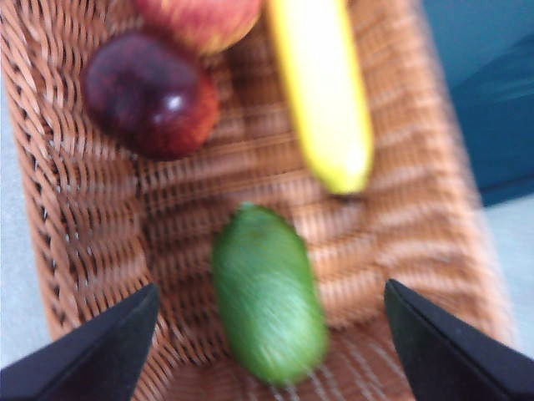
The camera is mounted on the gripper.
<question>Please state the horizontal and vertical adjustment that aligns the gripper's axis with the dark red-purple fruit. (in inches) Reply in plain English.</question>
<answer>Aligning the claw with the dark red-purple fruit in the end effector's frame takes 2.3 inches left and 2.2 inches up.</answer>
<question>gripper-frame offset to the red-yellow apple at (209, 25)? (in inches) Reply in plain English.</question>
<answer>Measured from the fingertips in the gripper's frame, the red-yellow apple at (209, 25) lies 1.3 inches left, 3.4 inches up and 3.8 inches forward.</answer>
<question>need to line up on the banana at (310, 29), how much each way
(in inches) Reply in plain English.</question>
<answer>Centering the claw on the banana means moving it 0.7 inches right and 3.4 inches up.</answer>
